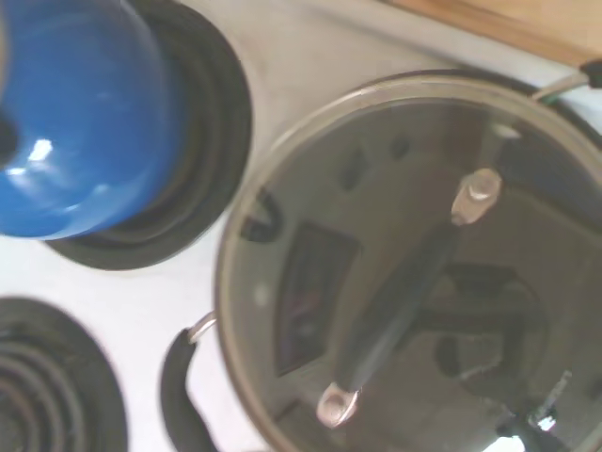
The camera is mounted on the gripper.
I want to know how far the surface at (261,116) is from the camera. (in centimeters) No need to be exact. 36 cm
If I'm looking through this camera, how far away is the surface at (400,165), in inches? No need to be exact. 11 in
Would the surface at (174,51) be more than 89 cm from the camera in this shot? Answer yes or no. no
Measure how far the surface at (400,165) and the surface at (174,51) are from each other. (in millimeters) 172 mm
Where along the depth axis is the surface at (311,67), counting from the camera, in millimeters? 352 mm
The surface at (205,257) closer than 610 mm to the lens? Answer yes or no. yes
